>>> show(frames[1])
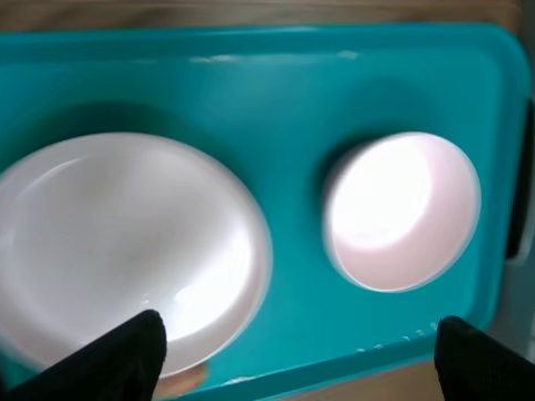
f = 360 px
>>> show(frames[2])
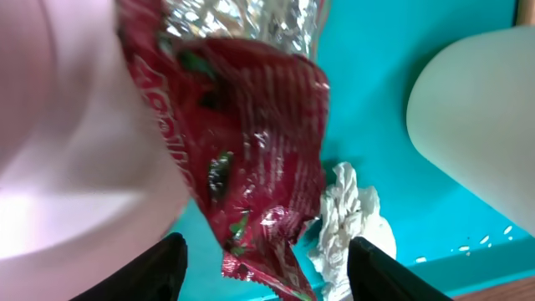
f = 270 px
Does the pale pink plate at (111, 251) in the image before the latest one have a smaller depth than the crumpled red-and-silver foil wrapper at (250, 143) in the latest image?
No
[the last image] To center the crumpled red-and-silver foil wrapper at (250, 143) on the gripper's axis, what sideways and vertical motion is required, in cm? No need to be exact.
0 left, then 4 up
